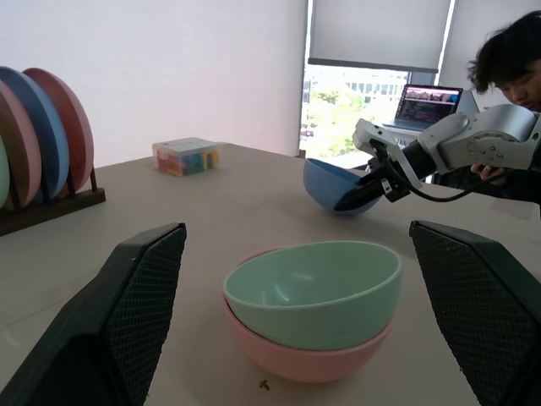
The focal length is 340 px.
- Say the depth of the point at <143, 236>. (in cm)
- 9 cm
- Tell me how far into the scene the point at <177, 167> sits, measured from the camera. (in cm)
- 71 cm
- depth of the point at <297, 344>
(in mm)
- 199 mm
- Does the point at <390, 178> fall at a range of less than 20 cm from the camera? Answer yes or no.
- no
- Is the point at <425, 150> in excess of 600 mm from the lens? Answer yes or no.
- no
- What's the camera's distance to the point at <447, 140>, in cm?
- 41 cm
